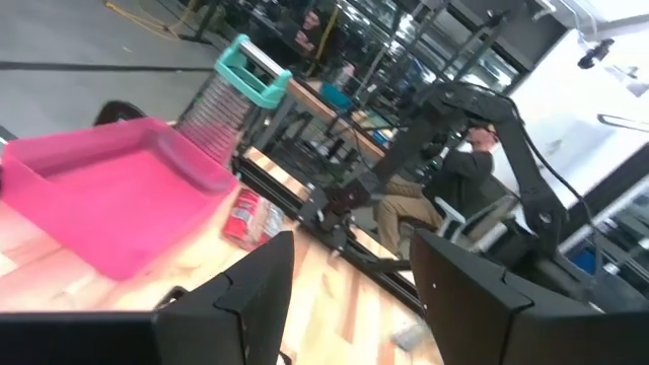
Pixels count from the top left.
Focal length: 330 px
what depth is the spot at pixel (24, 92) at
Answer in m. Return JSON.
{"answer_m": 1.79}
Tell me the distance between the camera and the spot at pixel (323, 277). Answer in m. Return JSON.
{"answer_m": 0.64}
Find the depth of the spot at pixel (616, 24). Answer in m. Return JSON.
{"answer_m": 3.53}
